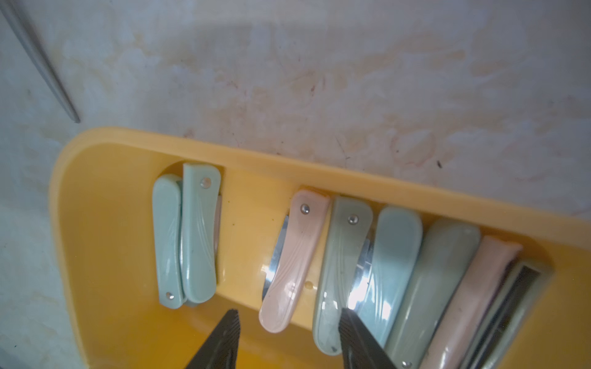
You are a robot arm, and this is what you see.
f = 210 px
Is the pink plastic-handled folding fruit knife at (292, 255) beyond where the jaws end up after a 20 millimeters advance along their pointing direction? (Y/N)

Y

